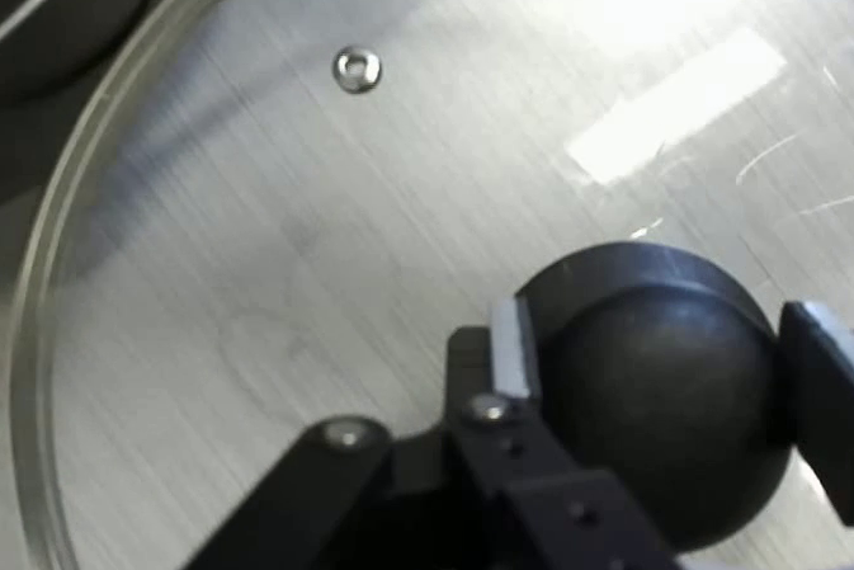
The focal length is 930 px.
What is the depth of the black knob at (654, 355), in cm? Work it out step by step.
True size: about 5.3 cm
Edge pixels: (633, 243), (693, 549)
Size in the image = sqrt((693 - 633)^2 + (549 - 243)^2) = 312 px
Depth = focal length * true size / size in the image = 930 * 5.3 / 312 = 15.8 cm
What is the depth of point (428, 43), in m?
0.270
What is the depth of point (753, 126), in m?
0.277
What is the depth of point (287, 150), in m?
0.263
